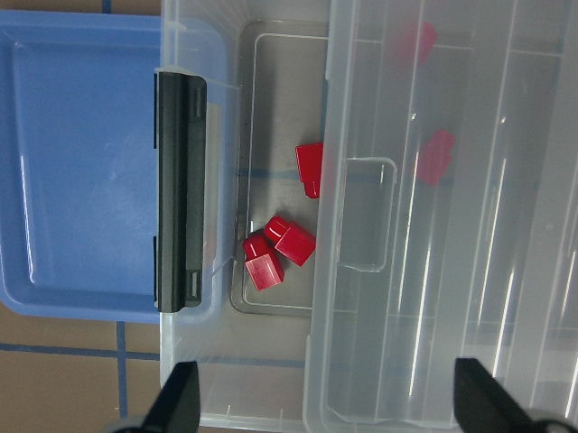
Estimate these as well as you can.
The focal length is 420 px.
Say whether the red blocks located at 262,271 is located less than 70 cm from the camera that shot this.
yes
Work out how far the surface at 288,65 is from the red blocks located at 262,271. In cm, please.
22.1
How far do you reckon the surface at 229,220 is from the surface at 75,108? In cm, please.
20.8
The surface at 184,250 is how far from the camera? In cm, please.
31.4
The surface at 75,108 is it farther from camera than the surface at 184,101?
yes
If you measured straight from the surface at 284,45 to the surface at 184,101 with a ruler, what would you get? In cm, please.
18.9
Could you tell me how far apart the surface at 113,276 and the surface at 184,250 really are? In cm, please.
22.9
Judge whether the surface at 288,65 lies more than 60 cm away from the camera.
no
